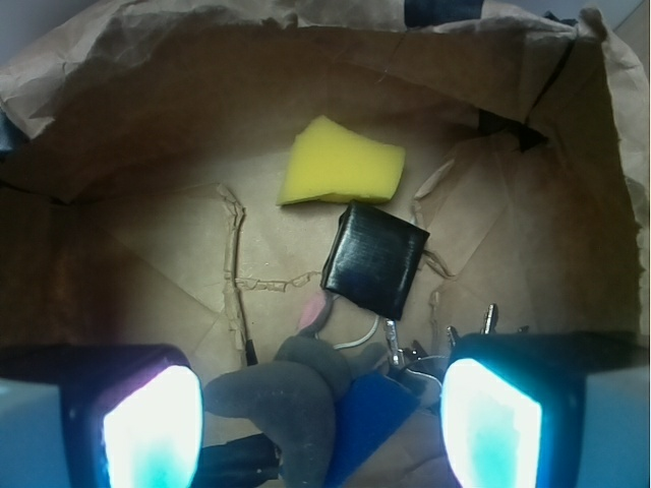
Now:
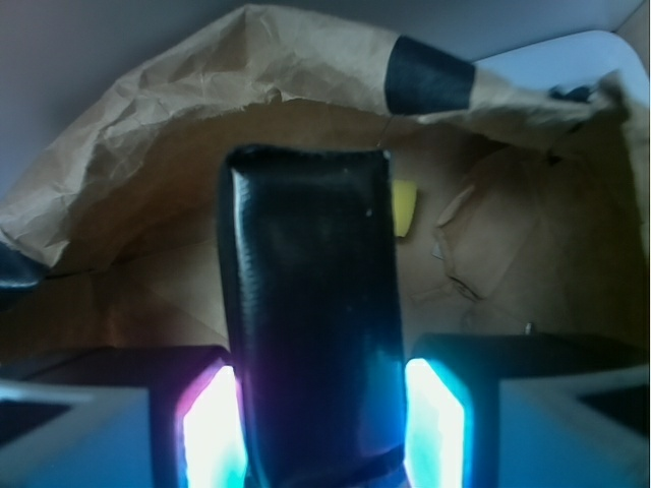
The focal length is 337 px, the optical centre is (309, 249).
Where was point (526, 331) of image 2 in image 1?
[490, 312]
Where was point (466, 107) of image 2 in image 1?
[477, 17]
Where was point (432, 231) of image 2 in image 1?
[410, 204]
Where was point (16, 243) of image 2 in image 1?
[4, 105]
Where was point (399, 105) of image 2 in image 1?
[415, 16]
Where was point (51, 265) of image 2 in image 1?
[31, 137]
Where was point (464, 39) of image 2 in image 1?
hidden
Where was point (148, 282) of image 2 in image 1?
[111, 227]
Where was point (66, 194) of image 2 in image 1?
[69, 62]
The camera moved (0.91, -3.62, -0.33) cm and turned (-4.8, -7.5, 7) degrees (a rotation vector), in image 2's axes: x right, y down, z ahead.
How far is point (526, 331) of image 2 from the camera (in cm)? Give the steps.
Match in image 1: (490, 312)
Lens distortion: too large to triangulate
Depth ~ 16.8 cm
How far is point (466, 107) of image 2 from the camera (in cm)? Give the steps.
Match in image 1: (477, 17)
Lens distortion: too large to triangulate
Depth ~ 6.7 cm
